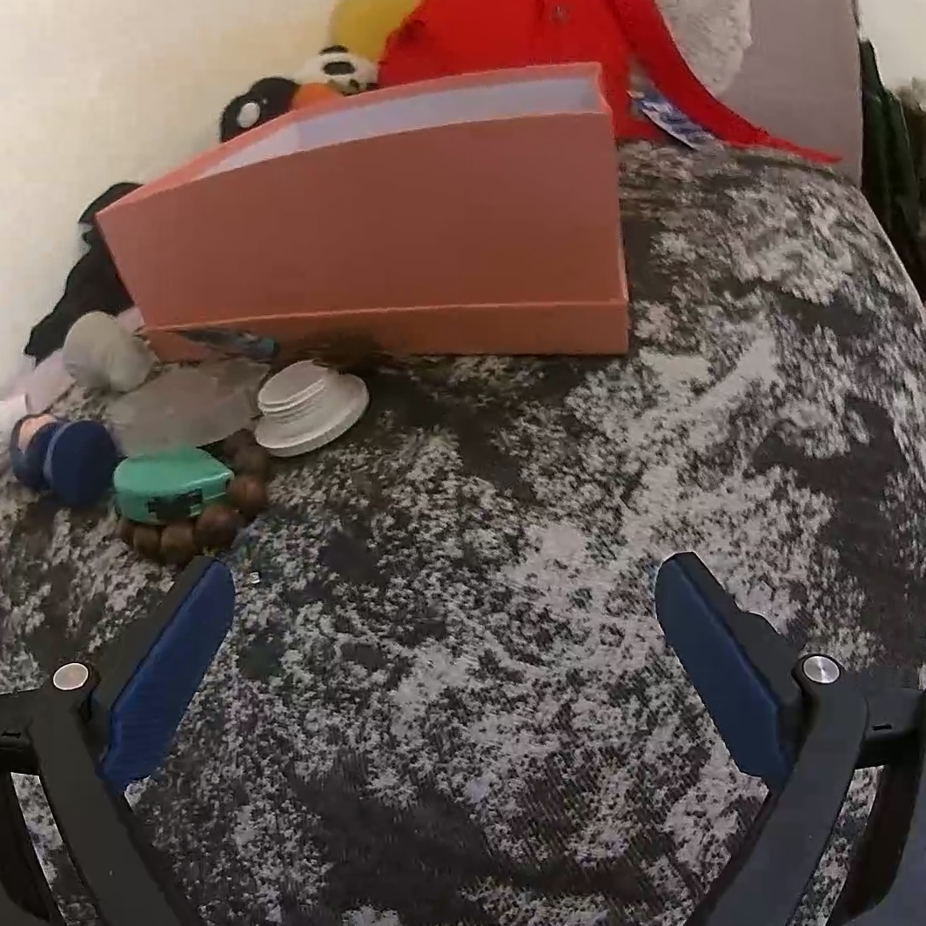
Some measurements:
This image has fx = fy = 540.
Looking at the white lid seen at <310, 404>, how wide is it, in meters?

0.062

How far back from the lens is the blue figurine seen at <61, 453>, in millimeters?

251

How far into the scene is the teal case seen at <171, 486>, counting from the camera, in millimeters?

223

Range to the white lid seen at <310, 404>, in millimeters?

260

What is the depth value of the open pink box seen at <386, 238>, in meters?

0.265

